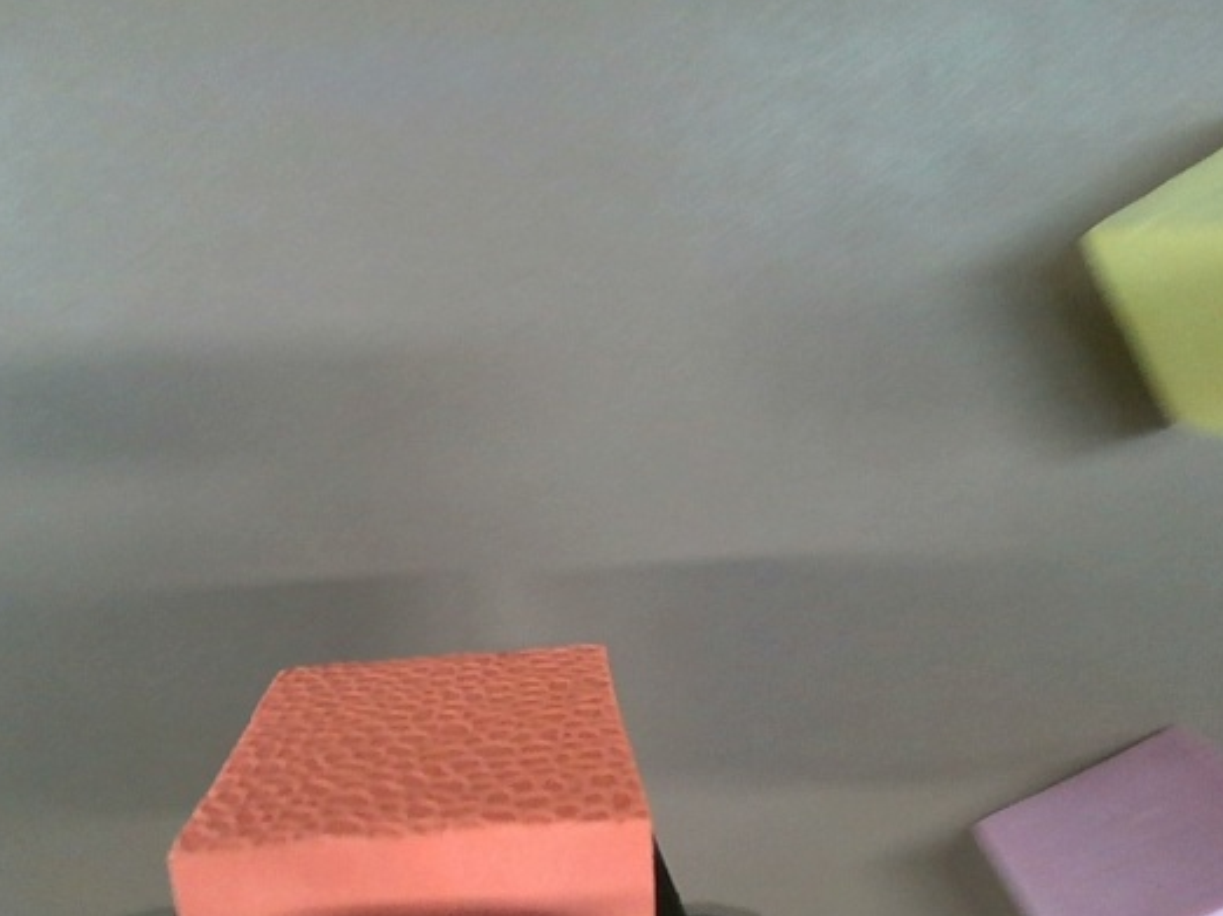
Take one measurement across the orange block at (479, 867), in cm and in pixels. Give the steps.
Actual size ≈ 5.9 cm
Opposite edges: (173, 890), (650, 855)
Size in pixels = √((650 − 173)² + (890 − 855)²) = 478 px
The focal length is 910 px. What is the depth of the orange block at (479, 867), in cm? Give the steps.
Distance = focal length × actual size / size in pixels = 910 × 5.9 / 478 = 11.2 cm
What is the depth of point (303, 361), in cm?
23.9
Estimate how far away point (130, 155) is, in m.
0.226
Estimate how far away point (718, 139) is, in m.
0.221
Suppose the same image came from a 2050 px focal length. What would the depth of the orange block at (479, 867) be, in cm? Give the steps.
Distance = focal length × actual size / size in pixels = 2050 × 5.9 / 478 = 25.3 cm
